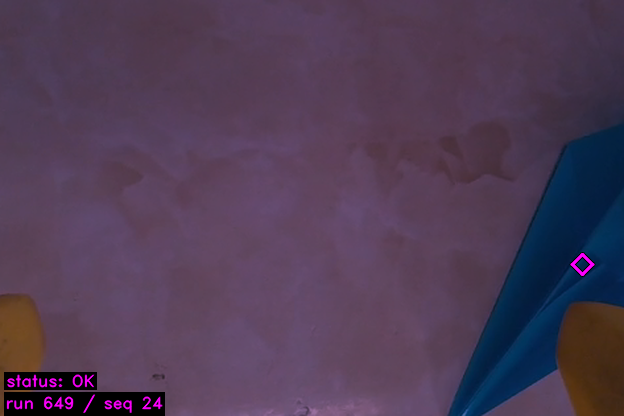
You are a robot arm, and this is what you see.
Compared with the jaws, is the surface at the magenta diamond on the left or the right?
Right
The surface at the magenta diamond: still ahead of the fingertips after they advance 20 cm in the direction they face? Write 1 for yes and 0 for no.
0
